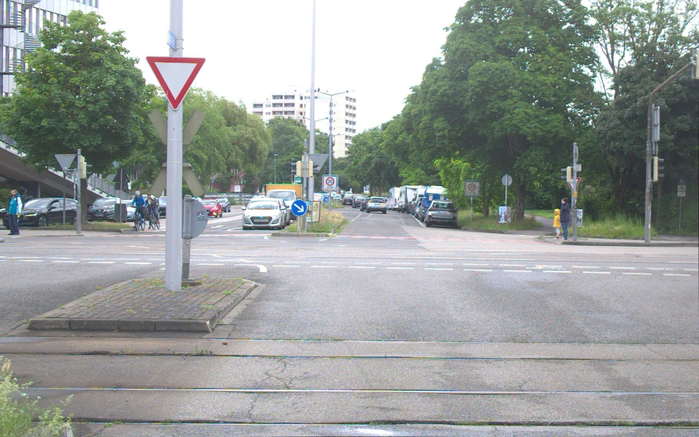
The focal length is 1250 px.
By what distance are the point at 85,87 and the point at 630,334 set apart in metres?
41.0

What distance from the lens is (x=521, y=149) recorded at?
6821 centimetres

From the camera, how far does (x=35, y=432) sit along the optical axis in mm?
7203

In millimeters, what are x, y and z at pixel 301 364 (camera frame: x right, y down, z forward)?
(-415, 1360, 11346)

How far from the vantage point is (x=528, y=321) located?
14930mm

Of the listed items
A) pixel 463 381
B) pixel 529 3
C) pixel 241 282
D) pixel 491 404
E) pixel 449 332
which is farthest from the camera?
pixel 529 3

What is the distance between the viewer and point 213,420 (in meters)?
8.49

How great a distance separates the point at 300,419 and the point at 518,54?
197ft

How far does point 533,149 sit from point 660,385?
59662 millimetres

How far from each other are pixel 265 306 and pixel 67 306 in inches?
100.0

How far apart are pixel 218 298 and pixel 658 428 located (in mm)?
8764

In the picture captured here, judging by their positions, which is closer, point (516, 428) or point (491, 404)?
point (516, 428)

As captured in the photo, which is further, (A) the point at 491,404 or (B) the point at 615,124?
(B) the point at 615,124

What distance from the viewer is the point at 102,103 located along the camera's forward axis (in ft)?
166

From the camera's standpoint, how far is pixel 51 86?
51.0 metres

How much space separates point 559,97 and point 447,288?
153 feet

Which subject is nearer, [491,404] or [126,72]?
[491,404]

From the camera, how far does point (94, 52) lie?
174 ft

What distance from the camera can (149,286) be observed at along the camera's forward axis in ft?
58.5

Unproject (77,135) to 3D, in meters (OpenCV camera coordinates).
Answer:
(-10.96, -3.17, 50.72)

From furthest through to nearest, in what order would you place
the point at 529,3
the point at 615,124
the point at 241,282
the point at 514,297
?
the point at 529,3 > the point at 615,124 > the point at 241,282 > the point at 514,297

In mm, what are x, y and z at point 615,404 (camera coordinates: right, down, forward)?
(2028, 1428, 9426)

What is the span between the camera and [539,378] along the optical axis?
1072 centimetres
